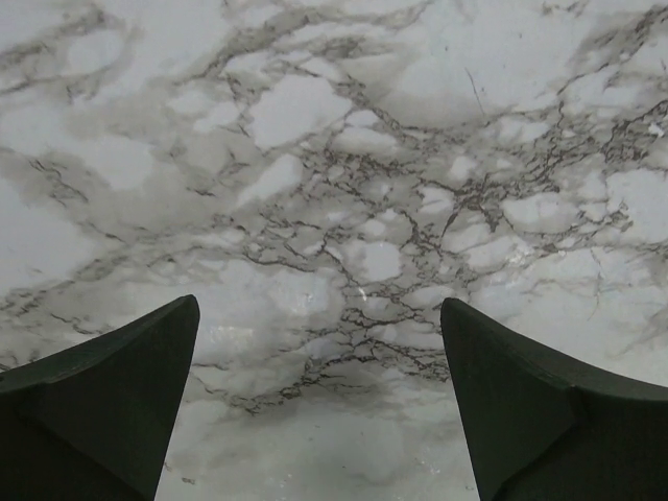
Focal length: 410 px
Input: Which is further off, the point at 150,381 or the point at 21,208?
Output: Probably the point at 21,208.
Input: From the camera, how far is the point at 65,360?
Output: I'd estimate 87 millimeters.
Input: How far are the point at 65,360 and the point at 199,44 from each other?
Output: Around 214 millimeters.
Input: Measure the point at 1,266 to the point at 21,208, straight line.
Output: Just about 33 millimeters.
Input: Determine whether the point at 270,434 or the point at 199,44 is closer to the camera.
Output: The point at 270,434 is closer.
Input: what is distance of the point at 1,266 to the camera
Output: 218 millimeters.
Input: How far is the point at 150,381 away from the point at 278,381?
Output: About 102 millimeters.
